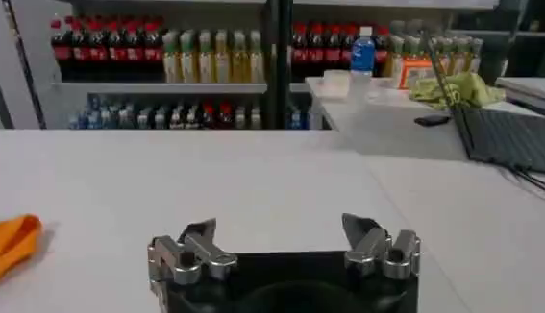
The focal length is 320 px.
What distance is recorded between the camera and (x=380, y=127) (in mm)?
747

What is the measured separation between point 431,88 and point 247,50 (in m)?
0.740

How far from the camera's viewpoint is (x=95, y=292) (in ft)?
0.987

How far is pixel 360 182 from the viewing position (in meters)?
0.504

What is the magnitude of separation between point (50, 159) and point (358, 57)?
2.486ft

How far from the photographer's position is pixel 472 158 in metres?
0.592

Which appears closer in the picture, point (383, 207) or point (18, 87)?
point (383, 207)

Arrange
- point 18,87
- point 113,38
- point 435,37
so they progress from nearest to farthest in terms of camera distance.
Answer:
point 113,38 < point 435,37 < point 18,87

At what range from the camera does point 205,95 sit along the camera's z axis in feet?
5.096

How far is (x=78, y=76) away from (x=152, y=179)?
1.114 metres

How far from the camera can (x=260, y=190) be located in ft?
1.559

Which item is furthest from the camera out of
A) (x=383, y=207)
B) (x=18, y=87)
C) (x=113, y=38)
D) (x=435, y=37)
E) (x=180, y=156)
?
(x=18, y=87)

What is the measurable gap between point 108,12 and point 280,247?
1.598 metres

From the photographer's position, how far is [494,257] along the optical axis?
355 mm

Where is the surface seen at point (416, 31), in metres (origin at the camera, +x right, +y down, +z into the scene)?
(0.756, -0.656, 1.655)

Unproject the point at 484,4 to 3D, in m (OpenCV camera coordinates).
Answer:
(0.917, -0.656, 1.356)

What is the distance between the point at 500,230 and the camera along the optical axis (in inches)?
15.69

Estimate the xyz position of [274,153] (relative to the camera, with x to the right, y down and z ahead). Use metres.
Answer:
(0.004, -0.006, 0.599)

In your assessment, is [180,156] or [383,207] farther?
[180,156]

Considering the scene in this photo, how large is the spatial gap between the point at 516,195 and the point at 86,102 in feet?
5.650

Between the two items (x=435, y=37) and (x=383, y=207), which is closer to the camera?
(x=383, y=207)

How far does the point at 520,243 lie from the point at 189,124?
125.7cm

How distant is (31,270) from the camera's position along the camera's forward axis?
0.324 meters
